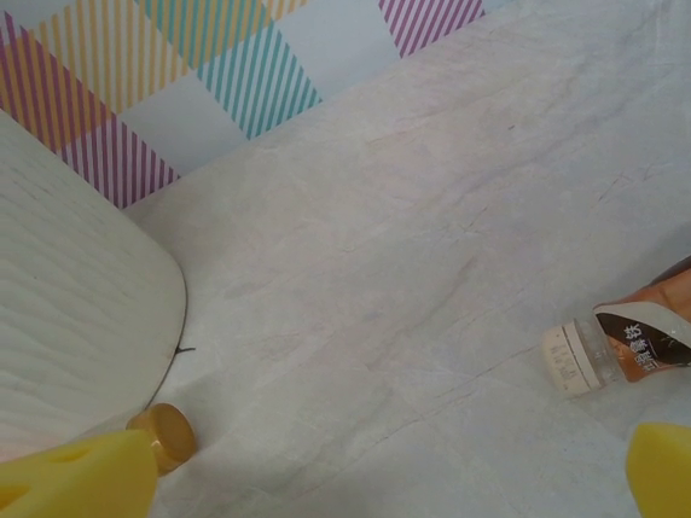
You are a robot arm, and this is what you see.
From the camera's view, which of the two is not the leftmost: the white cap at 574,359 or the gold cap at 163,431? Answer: the white cap
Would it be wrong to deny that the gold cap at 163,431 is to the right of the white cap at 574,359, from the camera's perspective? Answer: no
